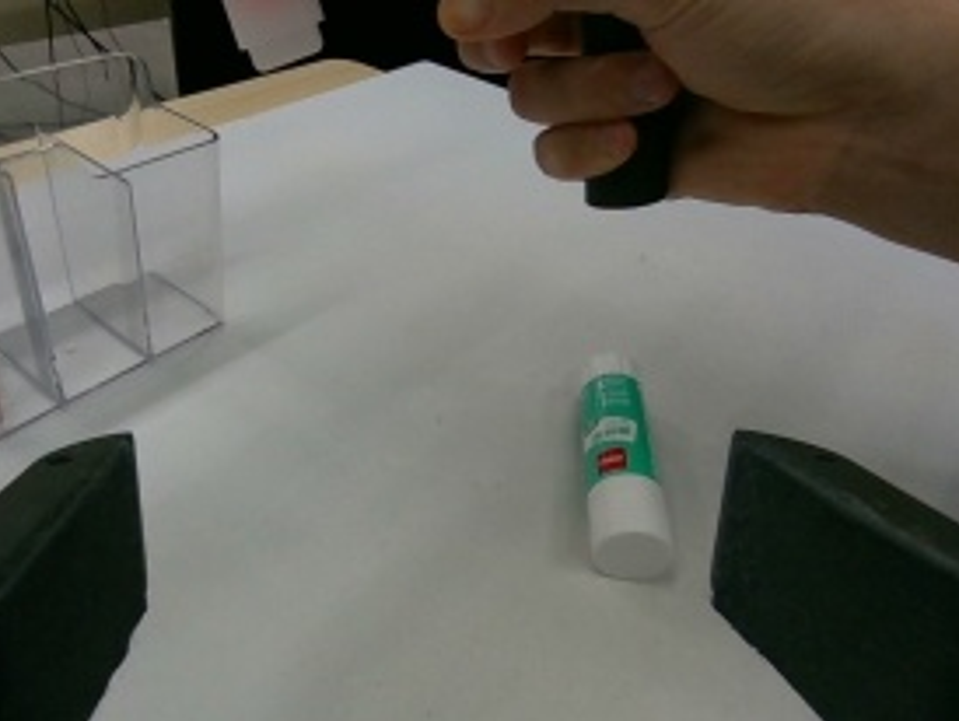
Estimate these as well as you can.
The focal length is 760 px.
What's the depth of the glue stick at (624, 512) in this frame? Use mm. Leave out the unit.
248
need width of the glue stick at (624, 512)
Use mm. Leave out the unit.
22
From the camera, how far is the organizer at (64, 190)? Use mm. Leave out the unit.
247
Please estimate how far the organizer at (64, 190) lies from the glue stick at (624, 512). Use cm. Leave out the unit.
21.1
